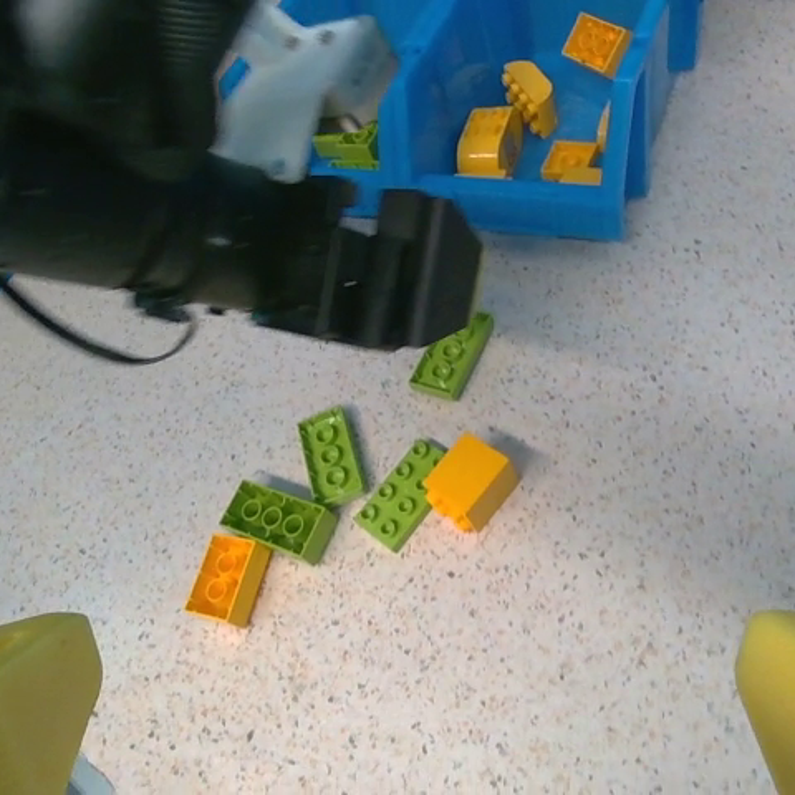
[request] Which direction, left or right, would you tug the orange lego at (226, 588) to get it nearer the middle of the image?
[reply] Right
[request] Loading items starting from the right side of the image, is the green brick at (398, 505) loaded before or after the orange lego at (226, 588)?
[reply] Before
